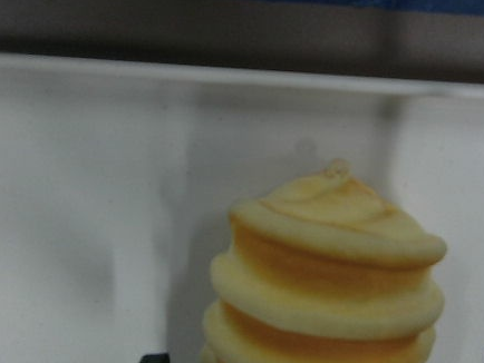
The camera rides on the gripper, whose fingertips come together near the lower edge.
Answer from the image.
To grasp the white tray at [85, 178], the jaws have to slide left.
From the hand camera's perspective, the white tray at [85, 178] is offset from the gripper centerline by 5.8 cm up.
